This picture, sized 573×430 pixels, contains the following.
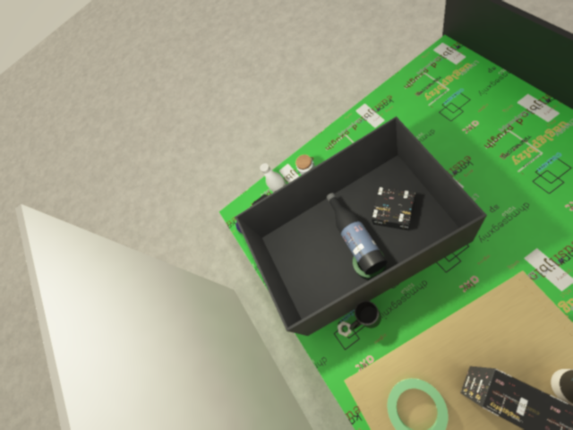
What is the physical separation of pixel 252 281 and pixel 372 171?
1090 millimetres

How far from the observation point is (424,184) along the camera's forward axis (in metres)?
1.158

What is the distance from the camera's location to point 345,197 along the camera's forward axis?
4.103 ft

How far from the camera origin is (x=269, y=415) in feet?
4.465

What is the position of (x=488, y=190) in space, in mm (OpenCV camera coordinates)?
(652, -79, 1103)

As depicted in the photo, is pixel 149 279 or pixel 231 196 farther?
pixel 231 196

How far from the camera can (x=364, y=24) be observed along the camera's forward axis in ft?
8.283

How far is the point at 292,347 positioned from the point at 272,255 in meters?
0.800

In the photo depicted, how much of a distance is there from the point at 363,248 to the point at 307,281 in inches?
9.89

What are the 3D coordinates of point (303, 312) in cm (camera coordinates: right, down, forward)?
(5.8, 32.5, 114.2)

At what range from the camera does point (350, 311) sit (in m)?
1.091

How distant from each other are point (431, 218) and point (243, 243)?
679 mm

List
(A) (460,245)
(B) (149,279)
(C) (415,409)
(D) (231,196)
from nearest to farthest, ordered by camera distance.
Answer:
(C) (415,409) < (A) (460,245) < (B) (149,279) < (D) (231,196)

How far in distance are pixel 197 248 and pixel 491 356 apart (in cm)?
186.4

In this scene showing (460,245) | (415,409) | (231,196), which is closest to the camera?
(415,409)

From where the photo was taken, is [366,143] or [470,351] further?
[366,143]

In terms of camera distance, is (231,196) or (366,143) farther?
(231,196)

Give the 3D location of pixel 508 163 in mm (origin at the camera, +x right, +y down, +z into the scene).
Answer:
(726, -168, 1114)

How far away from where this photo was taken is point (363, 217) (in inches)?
47.22

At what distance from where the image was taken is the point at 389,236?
1145 mm

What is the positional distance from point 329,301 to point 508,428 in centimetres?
57.5

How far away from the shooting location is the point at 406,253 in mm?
1107

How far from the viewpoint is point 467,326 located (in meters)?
0.709
